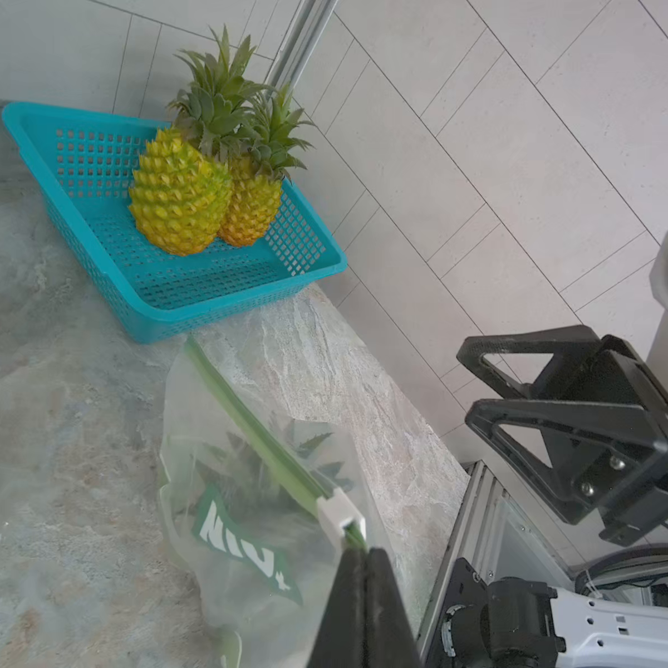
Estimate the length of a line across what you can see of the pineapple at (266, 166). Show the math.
True size ≈ 20.7 cm
Opposite edges: (239, 246), (290, 99)
Size in the image = √((290 - 239)² + (246 - 99)²) = 156 px
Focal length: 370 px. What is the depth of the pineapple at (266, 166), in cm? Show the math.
Distance = focal length × true size / size in the image = 370 × 20.7 / 156 = 49.1 cm
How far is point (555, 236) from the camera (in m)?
0.551
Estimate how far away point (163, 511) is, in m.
0.344
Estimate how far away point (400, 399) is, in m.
0.678
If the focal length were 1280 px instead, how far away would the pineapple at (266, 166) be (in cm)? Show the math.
Distance = focal length × true size / size in the image = 1280 × 20.7 / 156 = 169.8 cm
